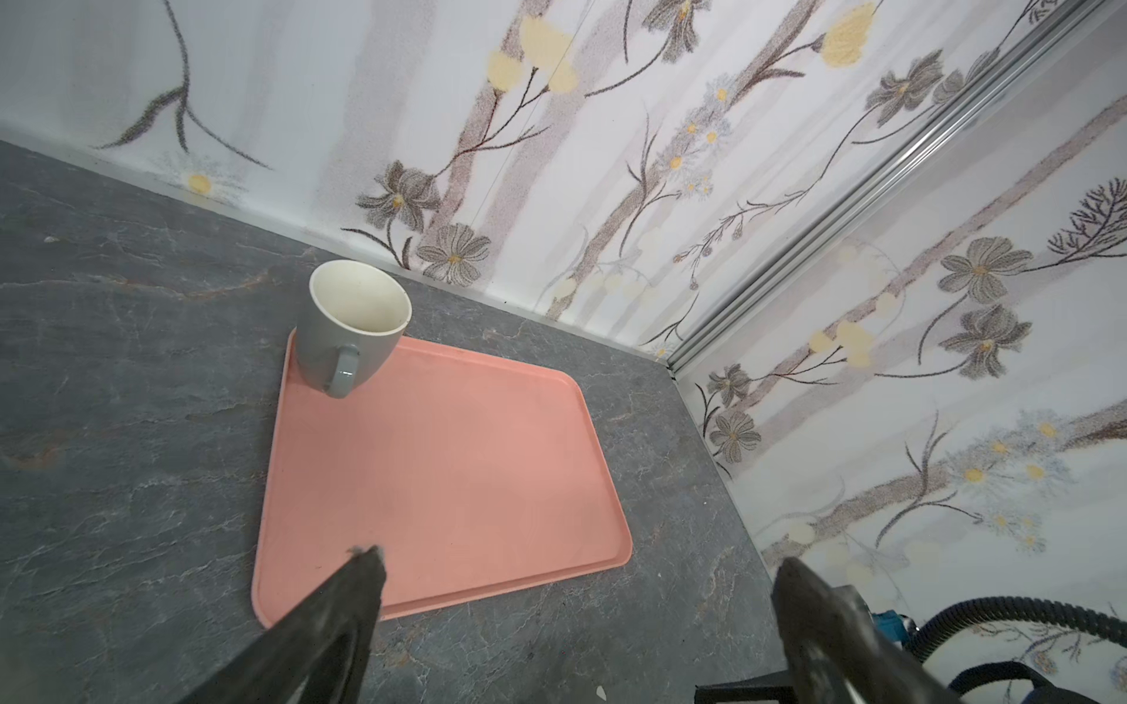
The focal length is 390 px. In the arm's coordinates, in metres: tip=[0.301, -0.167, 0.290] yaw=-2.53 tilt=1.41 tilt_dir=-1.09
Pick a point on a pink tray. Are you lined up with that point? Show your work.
Pink tray: pixel (452, 467)
Spot straight below the gripper: below the image
Gap right in the image: about 0.055 m
Gap up in the image: about 0.208 m
Image right, in the arm's axes = (cos(yaw), sin(yaw)) = (cos(-2.53), sin(-2.53)) = (-0.819, -0.574)
Image up, in the arm's axes = (-sin(yaw), cos(yaw)) = (0.574, -0.819)
Move = gap right * image right + gap up * image up = 0.055 * (-0.819, -0.574) + 0.208 * (0.574, -0.819) = (0.074, -0.202) m
New position = tip + move = (0.301, -0.167) + (0.074, -0.202) = (0.375, -0.369) m
Length of the move = sqrt(0.074^2 + (-0.202)^2) = 0.215 m
Lined up (within 0.02 m)? 0.215 >= 0.02, so no
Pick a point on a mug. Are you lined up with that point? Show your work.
Mug: pixel (358, 306)
Spot straight below the gripper: below the image
Gap right in the image: about -0.094 m
Gap up in the image: about 0.271 m
Image right, in the arm's axes = (cos(yaw), sin(yaw)) = (cos(-2.53), sin(-2.53)) = (-0.819, -0.574)
Image up, in the arm's axes = (-sin(yaw), cos(yaw)) = (0.574, -0.819)
Move = gap right * image right + gap up * image up = -0.094 * (-0.819, -0.574) + 0.271 * (0.574, -0.819) = (0.233, -0.168) m
New position = tip + move = (0.301, -0.167) + (0.233, -0.168) = (0.534, -0.335) m
Length of the move = sqrt(0.233^2 + (-0.168)^2) = 0.287 m
Lined up (within 0.02 m)? 0.287 >= 0.02, so no
